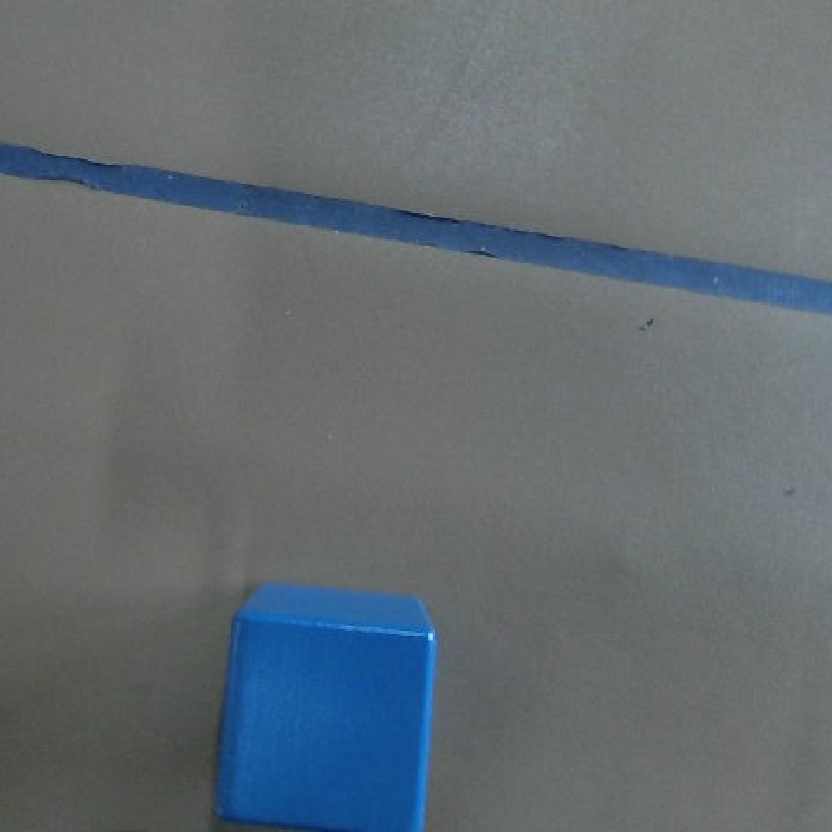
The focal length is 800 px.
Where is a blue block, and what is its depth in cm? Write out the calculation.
Position in the image: (330, 666)
Opposite edges: (226, 700), (430, 718)
Apparent size = √((430 − 226)² + (718 − 700)²) = 205 px
Real size ≈ 4.9 cm
Distance = focal length × real size / apparent size = 800 × 4.9 / 205 = 19.1 cm
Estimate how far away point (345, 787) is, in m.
0.189
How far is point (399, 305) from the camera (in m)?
0.248
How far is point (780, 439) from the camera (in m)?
0.242
